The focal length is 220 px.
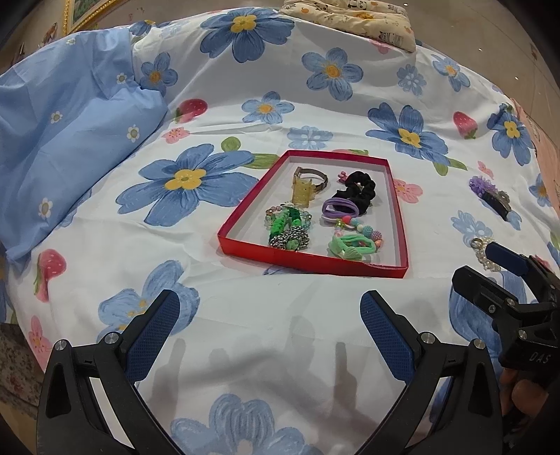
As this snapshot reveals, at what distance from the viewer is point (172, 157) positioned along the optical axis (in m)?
0.455

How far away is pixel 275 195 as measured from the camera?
34.2cm

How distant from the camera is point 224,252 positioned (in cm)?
25.2

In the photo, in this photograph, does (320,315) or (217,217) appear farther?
(217,217)

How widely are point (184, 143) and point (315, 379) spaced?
21.92 inches

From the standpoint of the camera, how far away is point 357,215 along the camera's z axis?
268mm

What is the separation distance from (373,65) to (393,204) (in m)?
0.498

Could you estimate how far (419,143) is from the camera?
1.575ft

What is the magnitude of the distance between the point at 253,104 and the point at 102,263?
21.48 inches

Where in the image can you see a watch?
(313,179)

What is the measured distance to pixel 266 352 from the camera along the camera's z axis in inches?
4.83

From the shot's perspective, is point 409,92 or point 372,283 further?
point 409,92

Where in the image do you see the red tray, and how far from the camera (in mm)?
[245, 244], 231 mm

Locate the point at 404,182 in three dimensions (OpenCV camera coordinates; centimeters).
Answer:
(25.7, -9.2, 34.9)

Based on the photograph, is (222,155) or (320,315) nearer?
(320,315)

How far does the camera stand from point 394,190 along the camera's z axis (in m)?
0.278

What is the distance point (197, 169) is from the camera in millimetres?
407

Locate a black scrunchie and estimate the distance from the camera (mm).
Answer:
(357,189), 311 mm

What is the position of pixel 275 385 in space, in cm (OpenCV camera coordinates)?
(0.4, 10.0, 11.3)

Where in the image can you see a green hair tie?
(350, 247)

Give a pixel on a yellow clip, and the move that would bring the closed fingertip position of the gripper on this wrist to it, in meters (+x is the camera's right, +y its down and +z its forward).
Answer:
(302, 191), offset (0.048, -0.092, 0.183)

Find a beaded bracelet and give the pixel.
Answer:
(364, 229)

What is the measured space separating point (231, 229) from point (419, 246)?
245 mm
